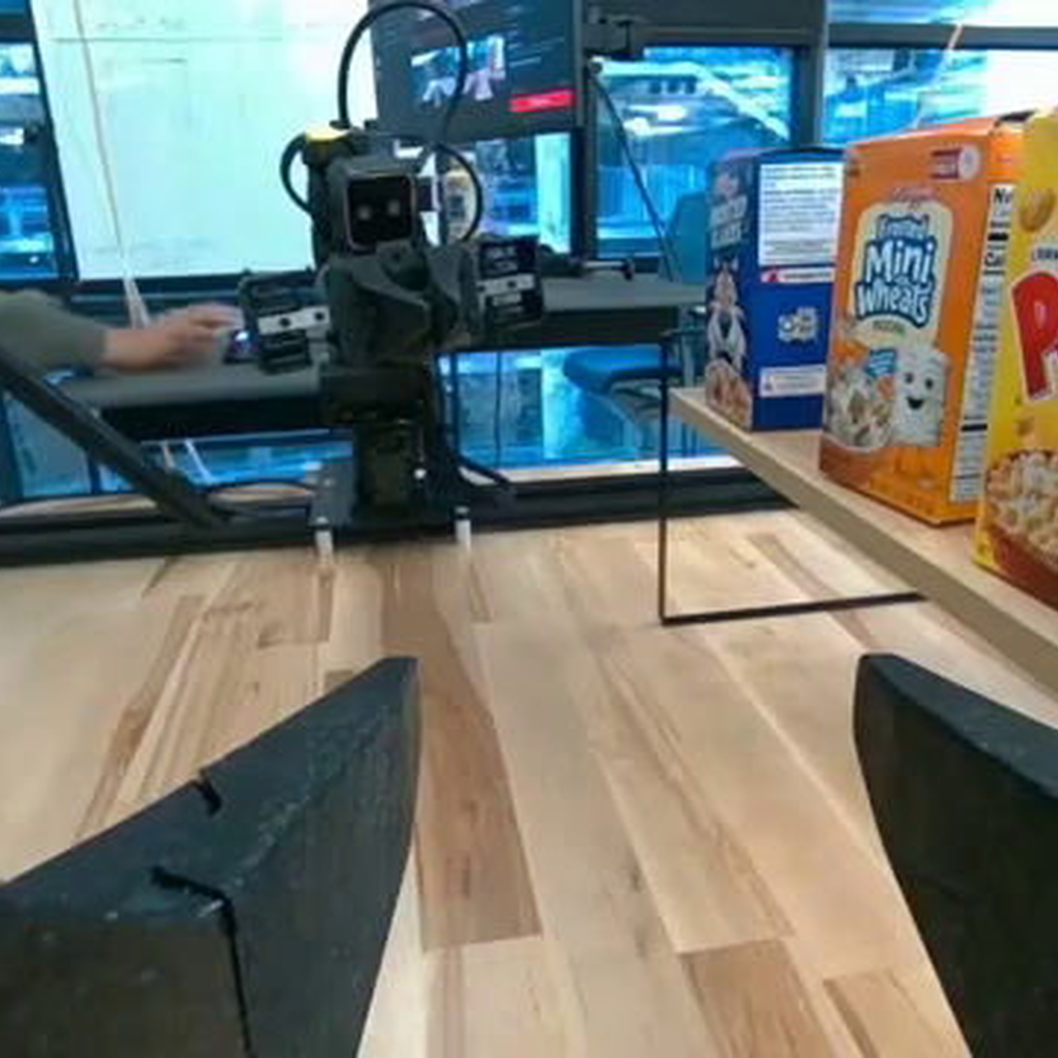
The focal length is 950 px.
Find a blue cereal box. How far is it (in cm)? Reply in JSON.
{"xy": [771, 186], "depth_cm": 40.1}
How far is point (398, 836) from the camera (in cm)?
9.5
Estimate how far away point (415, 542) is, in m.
0.747
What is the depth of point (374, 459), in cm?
74.4
